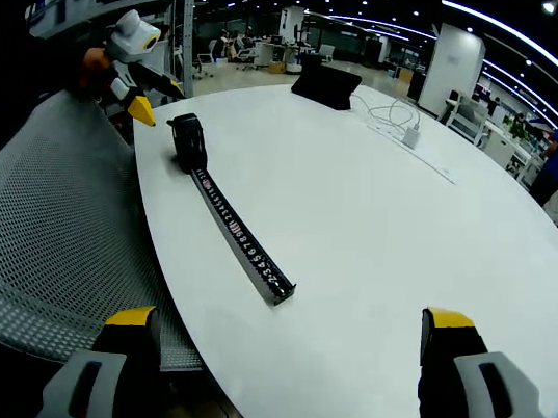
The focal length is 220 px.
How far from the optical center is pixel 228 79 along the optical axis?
11.338 ft

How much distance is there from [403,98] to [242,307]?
18.586ft

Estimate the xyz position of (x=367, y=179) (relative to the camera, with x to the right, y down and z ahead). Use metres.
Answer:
(0.158, -0.053, 0.372)

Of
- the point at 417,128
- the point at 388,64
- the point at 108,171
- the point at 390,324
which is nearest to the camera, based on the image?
the point at 390,324

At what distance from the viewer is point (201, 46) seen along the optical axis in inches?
129.33

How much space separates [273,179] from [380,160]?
0.807ft

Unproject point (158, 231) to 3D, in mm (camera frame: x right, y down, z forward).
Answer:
(-156, 29, 255)

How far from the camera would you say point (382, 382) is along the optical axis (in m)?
0.147

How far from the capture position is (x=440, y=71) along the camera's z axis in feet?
11.036

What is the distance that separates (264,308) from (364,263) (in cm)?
13.0

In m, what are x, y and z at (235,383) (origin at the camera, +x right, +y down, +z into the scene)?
(-0.039, 0.152, 0.146)

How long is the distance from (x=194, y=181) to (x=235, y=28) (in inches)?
249.32

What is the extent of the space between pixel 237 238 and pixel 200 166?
0.509 feet

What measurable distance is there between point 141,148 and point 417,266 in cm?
54.3

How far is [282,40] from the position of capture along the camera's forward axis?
428.0 centimetres

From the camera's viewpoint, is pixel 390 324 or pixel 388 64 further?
pixel 388 64

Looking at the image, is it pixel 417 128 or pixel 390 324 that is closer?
pixel 390 324

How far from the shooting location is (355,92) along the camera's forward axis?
0.879 metres

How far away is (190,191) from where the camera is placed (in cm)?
31.2

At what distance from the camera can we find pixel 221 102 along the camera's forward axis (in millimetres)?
603

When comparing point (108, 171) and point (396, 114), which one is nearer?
point (108, 171)

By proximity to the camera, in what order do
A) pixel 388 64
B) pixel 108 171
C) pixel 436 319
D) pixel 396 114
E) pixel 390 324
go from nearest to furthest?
1. pixel 436 319
2. pixel 390 324
3. pixel 108 171
4. pixel 396 114
5. pixel 388 64

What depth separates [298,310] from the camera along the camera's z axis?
20.4 centimetres
